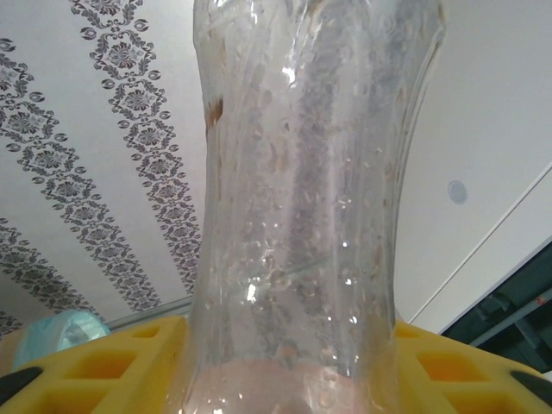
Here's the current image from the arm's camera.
how far away is point x=32, y=155 from the camera in this shot
Report lengths in m. Answer in JSON.
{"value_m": 0.44}
What's the camera's distance to point x=468, y=326? Report lengths in m. Answer in JSON.
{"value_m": 2.40}
Checking: how far is point x=27, y=40 from my camera right now? Report lengths in m. Answer in JSON.
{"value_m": 0.35}
Along the viewing direction, how far away is point x=474, y=321? Report lengths in m. Answer in JSON.
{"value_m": 2.34}
How far back from the lens is point x=28, y=222? Report lengths in m. Answer in JSON.
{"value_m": 0.52}
From this vantage point, how far off is point x=48, y=148? Report lengths in m. Answer in JSON.
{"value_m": 0.44}
Tell me the distance from the camera to point x=12, y=248. Report lengths in m. Answer in JSON.
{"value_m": 0.54}
